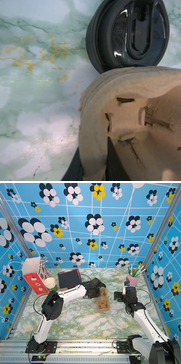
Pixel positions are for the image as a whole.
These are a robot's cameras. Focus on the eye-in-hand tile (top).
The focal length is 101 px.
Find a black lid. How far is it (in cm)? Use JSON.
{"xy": [150, 34], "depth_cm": 11.1}
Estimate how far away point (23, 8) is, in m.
0.10
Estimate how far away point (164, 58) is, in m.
0.16
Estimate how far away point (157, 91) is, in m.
0.07
